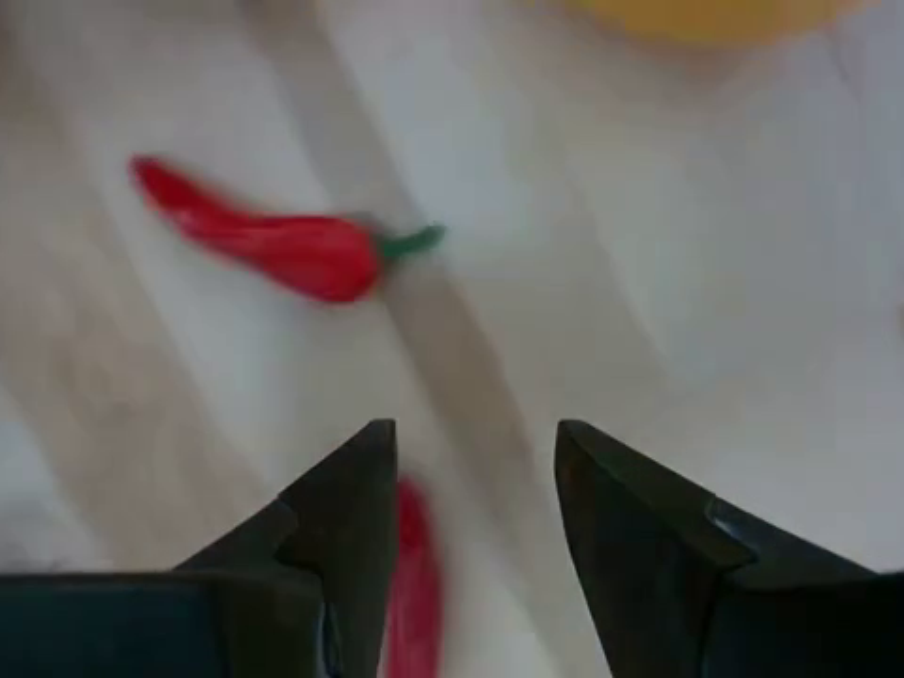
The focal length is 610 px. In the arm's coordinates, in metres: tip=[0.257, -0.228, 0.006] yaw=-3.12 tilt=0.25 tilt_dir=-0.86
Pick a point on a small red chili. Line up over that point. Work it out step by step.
Small red chili: at (315, 253)
Where the gripper would land: (481, 431)
Gap right in the picture ~ -0.029 m
Gap up in the picture ~ 0.036 m
Picture right, in the arm's axes = (cos(yaw), sin(yaw)) = (cos(-3.12), sin(-3.12)) = (-1.000, -0.022)
Picture up, in the arm's axes = (-sin(yaw), cos(yaw)) = (0.022, -1.000)
Move = gap right * picture right + gap up * picture up = -0.029 * (-1.000, -0.022) + 0.036 * (0.022, -1.000) = (0.030, -0.035) m
New position = tip + move = (0.257, -0.228) + (0.030, -0.035) = (0.287, -0.263) m
Length of the move = sqrt(0.030**2 + (-0.035)**2) = 0.046 m
Lined up before the move (within 0.02 m)? 0.046 >= 0.02, so no
